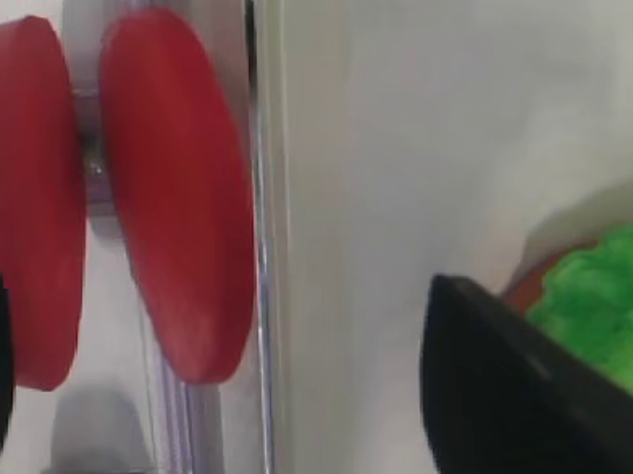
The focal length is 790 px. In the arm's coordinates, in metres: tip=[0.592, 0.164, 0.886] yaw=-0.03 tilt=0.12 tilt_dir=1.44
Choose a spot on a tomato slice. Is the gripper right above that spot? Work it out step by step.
Tomato slice: at (175, 160)
Where the gripper would land: (215, 249)
Gap right in the image: about -0.007 m
Gap up in the image: about 0.014 m
Image right, in the arm's axes = (cos(yaw), sin(yaw)) = (cos(-0.03), sin(-0.03)) = (1.000, -0.030)
Image up, in the arm's axes = (-sin(yaw), cos(yaw)) = (0.030, 1.000)
Move = gap right * image right + gap up * image up = -0.007 * (1.000, -0.030) + 0.014 * (0.030, 1.000) = (-0.007, 0.014) m
Target = tip + move = (0.592, 0.164) + (-0.007, 0.014) = (0.585, 0.178) m
Length of the move = sqrt((-0.007)^2 + 0.014^2) = 0.016 m
Lined up (within 0.02 m)? 0.016 < 0.02, so yes
